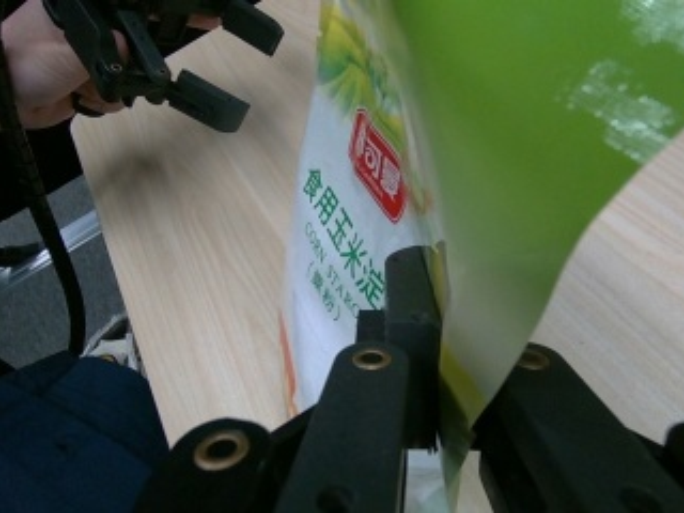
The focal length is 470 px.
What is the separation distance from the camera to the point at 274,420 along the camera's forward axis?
0.241 meters

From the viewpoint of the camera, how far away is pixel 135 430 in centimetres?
26.2

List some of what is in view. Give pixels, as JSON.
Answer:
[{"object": "bag", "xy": [526, 161]}]

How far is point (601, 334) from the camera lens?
0.211 meters

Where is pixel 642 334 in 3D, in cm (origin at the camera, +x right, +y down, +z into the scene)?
(14.0, 3.6, 20.5)

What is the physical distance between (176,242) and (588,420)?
1.007ft

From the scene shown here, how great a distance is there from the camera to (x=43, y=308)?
1.334 meters

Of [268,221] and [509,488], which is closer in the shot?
[509,488]

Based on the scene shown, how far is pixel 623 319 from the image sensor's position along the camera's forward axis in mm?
211

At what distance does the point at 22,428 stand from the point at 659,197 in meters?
0.364

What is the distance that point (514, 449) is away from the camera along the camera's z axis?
0.208 feet

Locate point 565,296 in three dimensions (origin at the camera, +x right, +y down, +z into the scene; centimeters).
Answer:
(11.3, 2.0, 22.5)

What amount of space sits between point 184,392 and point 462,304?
236 millimetres

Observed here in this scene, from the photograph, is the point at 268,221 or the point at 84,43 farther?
the point at 268,221

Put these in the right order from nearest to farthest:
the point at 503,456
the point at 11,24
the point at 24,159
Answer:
1. the point at 503,456
2. the point at 11,24
3. the point at 24,159

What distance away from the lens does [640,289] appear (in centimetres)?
21.5

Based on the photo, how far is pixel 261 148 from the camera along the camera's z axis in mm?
350

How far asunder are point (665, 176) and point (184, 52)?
0.414 m
